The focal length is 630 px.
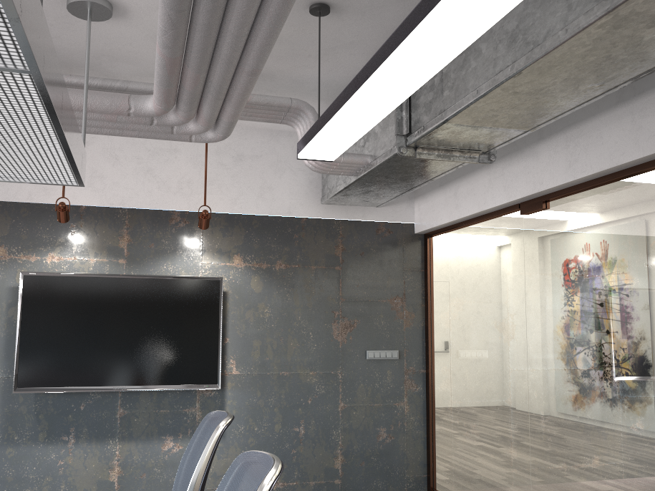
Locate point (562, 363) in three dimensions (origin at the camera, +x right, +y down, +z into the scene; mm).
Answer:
(1537, 776, 4166)

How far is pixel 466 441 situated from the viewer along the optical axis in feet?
17.4

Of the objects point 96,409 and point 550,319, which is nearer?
point 550,319

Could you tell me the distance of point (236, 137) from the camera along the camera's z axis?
580 cm

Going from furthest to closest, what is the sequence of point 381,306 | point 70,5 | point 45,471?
point 381,306
point 45,471
point 70,5

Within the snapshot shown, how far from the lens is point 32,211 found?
5228 millimetres

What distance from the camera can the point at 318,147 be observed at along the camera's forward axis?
3.27 metres

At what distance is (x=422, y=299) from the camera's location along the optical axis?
613 cm

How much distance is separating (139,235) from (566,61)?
12.6ft

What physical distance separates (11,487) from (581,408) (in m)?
4.28

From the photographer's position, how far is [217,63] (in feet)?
10.2

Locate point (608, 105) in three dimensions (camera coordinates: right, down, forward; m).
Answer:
(1.61, -0.80, 3.69)

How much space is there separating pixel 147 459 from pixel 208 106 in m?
3.13

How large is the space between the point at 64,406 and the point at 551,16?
178 inches

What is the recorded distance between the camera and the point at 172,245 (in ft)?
18.1

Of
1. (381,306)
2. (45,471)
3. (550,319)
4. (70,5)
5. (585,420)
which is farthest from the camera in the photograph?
(381,306)

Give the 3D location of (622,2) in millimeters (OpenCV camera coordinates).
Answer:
(1043, -859, 2274)

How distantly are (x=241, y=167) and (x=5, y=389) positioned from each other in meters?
2.69

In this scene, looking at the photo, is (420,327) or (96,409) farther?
(420,327)

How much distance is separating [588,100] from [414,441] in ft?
12.3

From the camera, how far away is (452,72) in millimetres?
3509

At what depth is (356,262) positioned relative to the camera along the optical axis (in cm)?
598

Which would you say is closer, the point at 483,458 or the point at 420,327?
the point at 483,458
